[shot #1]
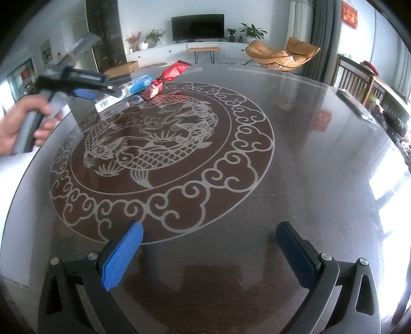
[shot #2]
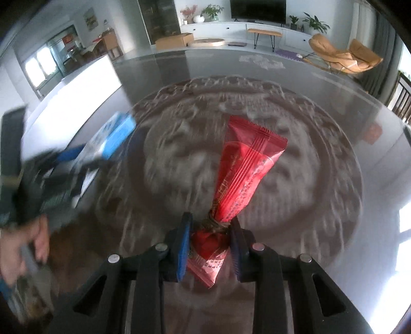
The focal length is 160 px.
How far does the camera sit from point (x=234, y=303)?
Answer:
Somewhere near 9.5 cm.
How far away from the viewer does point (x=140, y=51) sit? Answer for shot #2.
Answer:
Close to 229.2 cm.
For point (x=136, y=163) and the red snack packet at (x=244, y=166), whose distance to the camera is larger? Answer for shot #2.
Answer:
Point (x=136, y=163) is the farther one.
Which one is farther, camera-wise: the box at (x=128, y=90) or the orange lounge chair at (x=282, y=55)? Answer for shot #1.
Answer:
The orange lounge chair is farther.
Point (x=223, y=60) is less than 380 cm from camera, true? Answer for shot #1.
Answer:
Yes.
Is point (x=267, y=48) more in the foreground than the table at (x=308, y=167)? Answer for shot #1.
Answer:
No.
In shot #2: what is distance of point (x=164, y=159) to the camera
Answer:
I'd estimate 17.0 cm.
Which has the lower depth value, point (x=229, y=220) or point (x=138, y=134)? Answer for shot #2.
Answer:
Point (x=229, y=220) is closest.
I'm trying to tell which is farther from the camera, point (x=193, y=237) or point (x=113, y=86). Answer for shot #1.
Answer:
Looks like point (x=113, y=86).
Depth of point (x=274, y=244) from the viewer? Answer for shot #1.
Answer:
It's about 10.8 cm away.
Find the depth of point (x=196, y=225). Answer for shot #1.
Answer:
12.0 cm from the camera.
